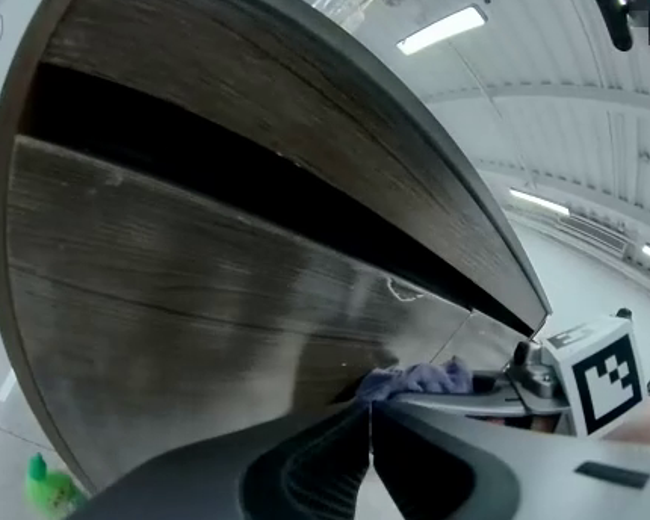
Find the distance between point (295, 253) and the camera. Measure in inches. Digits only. 4.8
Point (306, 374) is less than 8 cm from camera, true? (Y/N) N
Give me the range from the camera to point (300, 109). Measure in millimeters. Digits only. 93
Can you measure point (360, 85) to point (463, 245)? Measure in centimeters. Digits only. 13.6
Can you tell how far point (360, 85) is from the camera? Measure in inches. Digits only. 3.7
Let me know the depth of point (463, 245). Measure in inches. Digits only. 6.4
